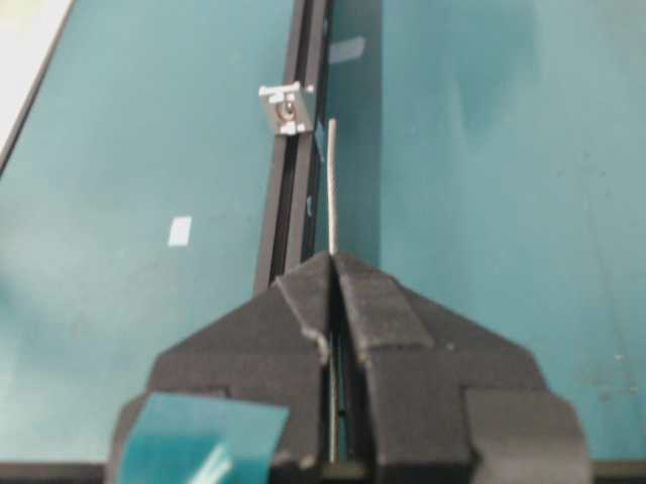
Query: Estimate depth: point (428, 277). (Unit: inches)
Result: 11.7 in.
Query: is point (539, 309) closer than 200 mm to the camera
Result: No.
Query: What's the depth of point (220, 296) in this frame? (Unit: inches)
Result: 12.5 in.
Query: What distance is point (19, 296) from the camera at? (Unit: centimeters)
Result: 34.6 cm.
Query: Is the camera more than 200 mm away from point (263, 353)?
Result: No.
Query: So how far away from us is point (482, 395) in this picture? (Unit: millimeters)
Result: 79 mm.
